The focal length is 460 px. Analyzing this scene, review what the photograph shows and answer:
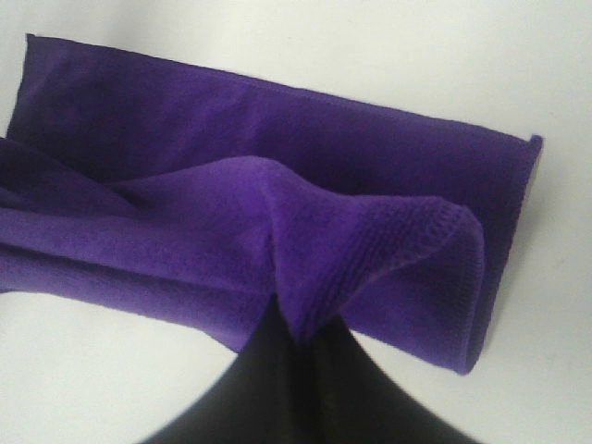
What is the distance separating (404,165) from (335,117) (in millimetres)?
42

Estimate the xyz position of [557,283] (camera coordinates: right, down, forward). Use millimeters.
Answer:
(107, 32, 192)

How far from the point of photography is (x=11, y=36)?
1.023ft

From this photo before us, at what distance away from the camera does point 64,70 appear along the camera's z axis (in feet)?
0.944

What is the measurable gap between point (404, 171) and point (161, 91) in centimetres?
14.6

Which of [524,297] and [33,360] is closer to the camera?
[524,297]

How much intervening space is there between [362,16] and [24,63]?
0.222m

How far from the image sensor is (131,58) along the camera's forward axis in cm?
27.5

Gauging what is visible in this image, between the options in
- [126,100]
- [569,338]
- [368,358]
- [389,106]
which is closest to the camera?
[368,358]

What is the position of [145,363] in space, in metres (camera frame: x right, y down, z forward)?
(-0.084, 0.088, 0.261)

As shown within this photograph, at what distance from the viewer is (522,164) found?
0.650 ft

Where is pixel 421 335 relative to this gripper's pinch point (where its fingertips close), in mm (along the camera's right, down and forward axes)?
(54, 24, 79)

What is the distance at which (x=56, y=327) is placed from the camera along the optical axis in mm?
287

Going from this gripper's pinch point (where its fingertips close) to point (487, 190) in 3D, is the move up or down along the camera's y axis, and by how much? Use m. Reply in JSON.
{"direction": "up", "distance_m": 0.038}

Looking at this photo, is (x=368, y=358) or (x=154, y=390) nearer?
(x=368, y=358)

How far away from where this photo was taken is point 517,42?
204 millimetres

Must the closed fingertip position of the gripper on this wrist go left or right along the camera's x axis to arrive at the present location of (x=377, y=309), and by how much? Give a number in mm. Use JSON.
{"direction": "right", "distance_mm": 35}

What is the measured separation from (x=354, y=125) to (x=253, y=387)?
0.548 ft

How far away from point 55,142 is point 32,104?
0.035 m

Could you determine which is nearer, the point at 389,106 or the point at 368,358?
the point at 368,358

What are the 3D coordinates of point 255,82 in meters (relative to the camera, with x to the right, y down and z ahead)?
(-0.021, -0.065, 0.244)

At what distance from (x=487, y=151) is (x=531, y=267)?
0.052 metres

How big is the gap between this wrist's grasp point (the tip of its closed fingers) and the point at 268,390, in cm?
4.6

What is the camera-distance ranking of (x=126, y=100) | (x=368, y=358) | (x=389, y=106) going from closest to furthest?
(x=368, y=358) < (x=389, y=106) < (x=126, y=100)

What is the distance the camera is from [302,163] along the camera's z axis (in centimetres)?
23.2

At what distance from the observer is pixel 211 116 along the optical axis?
25.1 centimetres

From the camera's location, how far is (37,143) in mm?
290
